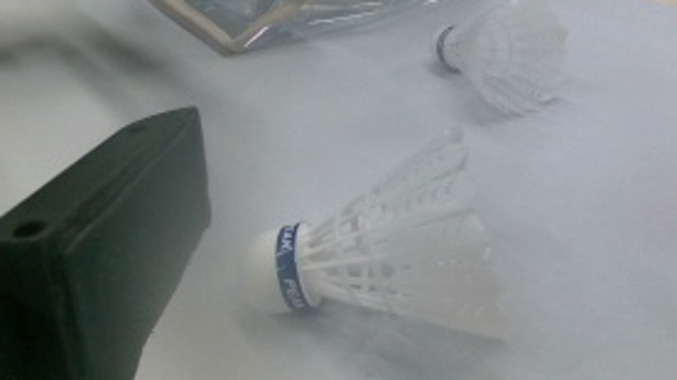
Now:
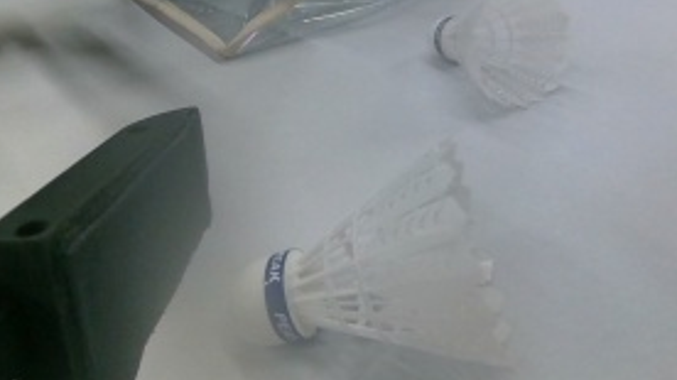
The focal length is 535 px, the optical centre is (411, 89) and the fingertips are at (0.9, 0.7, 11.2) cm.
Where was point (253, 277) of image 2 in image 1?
[266, 244]
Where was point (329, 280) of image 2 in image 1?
[339, 249]
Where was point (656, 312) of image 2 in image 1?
[646, 303]
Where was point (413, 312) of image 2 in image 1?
[417, 279]
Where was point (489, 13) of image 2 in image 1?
[491, 24]
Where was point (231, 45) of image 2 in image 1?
[238, 40]
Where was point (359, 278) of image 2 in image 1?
[366, 247]
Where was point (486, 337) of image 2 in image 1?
[488, 305]
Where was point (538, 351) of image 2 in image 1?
[532, 331]
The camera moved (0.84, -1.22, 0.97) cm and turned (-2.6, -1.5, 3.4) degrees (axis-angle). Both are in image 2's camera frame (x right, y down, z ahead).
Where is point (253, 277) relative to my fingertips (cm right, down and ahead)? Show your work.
Same point in image 1: (266, 244)
Lens distortion: small
Corrected for the turn = (266, 244) rotated by (2.6, 1.5, -3.4) degrees = (291, 225)
Parallax in y = 225 − 277 = -52 px
Pixels from centre = 225 − 89 = 136 px
Depth = (focal length × move down − pixels from centre × move ahead) ÷ parallax = (535 × (-1.22) − 136 × 0.97) ÷ (-52) = (-652.7 − 131.92) ÷ (-52) = -784.62 ÷ (-52) = 15.1 cm
Right of the camera = (x − centre x) × depth ÷ focal length = (253 − 411) × 15.1 ÷ 535 = -4.5 cm
Down from the camera = (y − centre y) × depth ÷ focal length = (277 − 89) × 15.1 ÷ 535 = 5.3 cm
Offset = (right, down, depth) − fingertips = (-4.5, 5.3, 15.1) − (0.9, 0.7, 11.2) = (-5.4, 4.6, 3.9) cm
Is that point where the fingertips would close? no
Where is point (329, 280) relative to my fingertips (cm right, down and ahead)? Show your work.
Same point in image 1: (339, 249)
Lens distortion: small
Corrected for the turn = (339, 249) rotated by (2.6, 1.5, -3.4) degrees = (363, 226)
Parallax in y = 226 − 280 = -54 px
Pixels from centre = 226 − 89 = 137 px
Depth = (focal length × move down − pixels from centre × move ahead) ÷ parallax = (535 × (-1.22) − 137 × 0.97) ÷ (-54) = (-652.7 − 132.89) ÷ (-54) = -785.59 ÷ (-54) = 14.5 cm
Right of the camera = (x − centre x) × depth ÷ focal length = (329 − 411) × 14.5 ÷ 535 = -2.2 cm
Down from the camera = (y − centre y) × depth ÷ focal length = (280 − 89) × 14.5 ÷ 535 = 5.2 cm
Offset = (right, down, depth) − fingertips = (-2.2, 5.2, 14.5) − (0.9, 0.7, 11.2) = (-3.1, 4.5, 3.3) cm
Is that point where the fingertips would close? no
